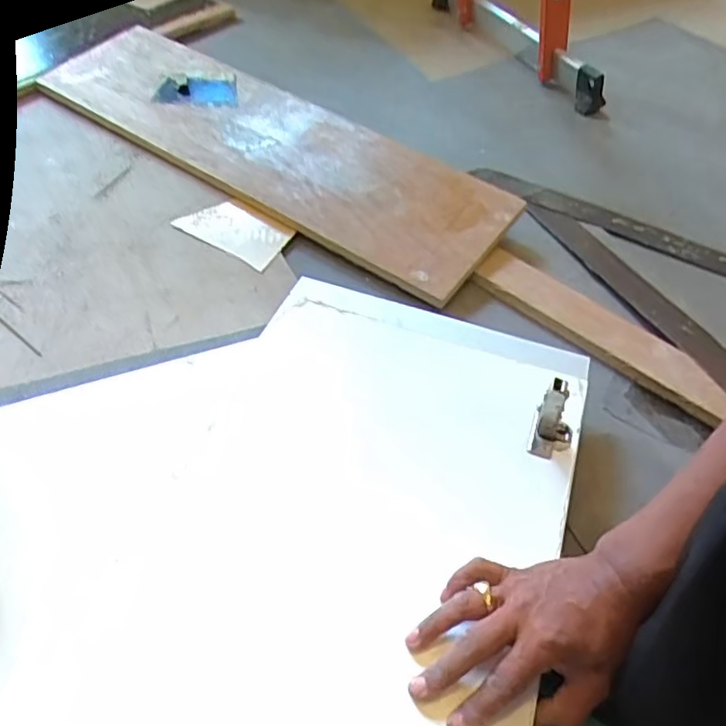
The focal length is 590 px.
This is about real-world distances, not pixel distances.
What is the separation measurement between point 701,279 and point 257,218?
65.1 cm

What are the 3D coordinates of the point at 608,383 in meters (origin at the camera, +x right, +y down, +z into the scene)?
(0.291, 0.024, 0.700)

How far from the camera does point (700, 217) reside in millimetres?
1045

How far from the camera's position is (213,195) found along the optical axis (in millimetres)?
847

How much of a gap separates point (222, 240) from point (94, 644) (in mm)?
522

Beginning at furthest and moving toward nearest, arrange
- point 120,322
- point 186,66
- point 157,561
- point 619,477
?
point 186,66
point 120,322
point 619,477
point 157,561

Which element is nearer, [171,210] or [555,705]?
[555,705]

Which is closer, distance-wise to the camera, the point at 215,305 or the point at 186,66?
the point at 215,305

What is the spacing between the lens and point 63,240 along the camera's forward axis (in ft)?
2.563

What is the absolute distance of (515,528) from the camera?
2.178ft

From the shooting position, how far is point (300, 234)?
32.39 inches

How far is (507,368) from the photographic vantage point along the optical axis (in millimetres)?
633

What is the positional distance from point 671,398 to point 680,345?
7.6cm

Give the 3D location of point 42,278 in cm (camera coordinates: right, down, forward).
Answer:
(-40.3, -10.6, 74.3)

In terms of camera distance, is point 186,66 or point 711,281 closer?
point 711,281

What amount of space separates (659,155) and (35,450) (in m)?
1.143

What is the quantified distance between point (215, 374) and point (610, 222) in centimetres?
65.6

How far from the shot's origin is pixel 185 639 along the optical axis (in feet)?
1.526

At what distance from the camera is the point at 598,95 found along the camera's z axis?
110.3cm

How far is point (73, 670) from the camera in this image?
0.431 meters

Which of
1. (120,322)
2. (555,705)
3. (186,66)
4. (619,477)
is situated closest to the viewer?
(555,705)

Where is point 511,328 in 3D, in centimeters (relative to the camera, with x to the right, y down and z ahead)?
(19.1, -4.4, 76.0)

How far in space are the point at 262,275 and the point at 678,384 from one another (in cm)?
52.8
